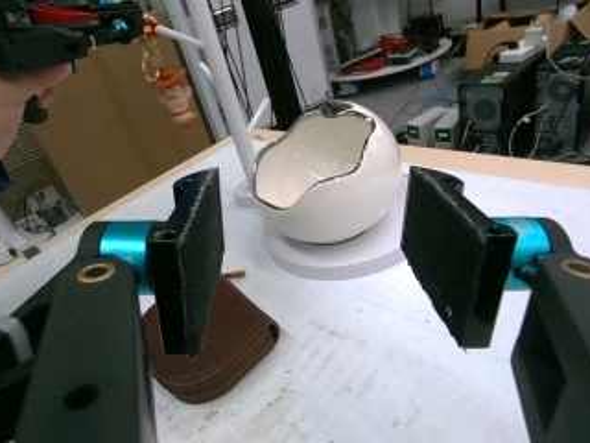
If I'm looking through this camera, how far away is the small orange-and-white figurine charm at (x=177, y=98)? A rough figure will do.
Around 42 cm

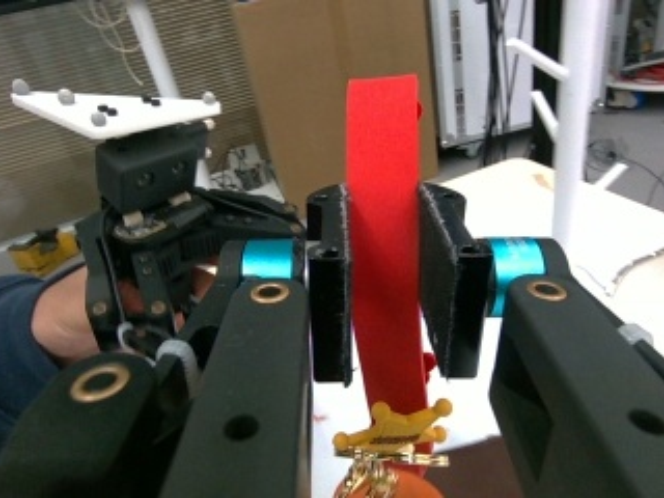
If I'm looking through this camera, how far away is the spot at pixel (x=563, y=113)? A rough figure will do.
Around 31 cm

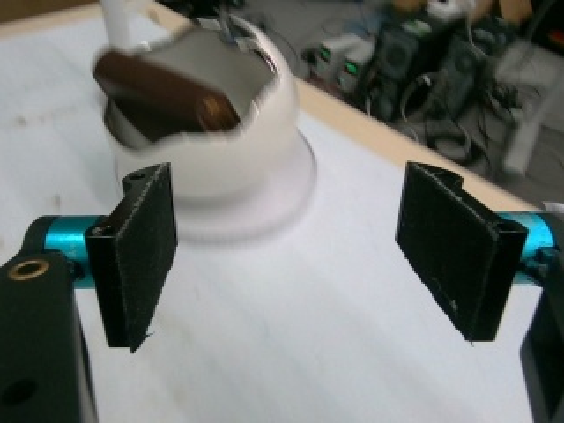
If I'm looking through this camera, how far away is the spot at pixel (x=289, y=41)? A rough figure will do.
Around 204 cm

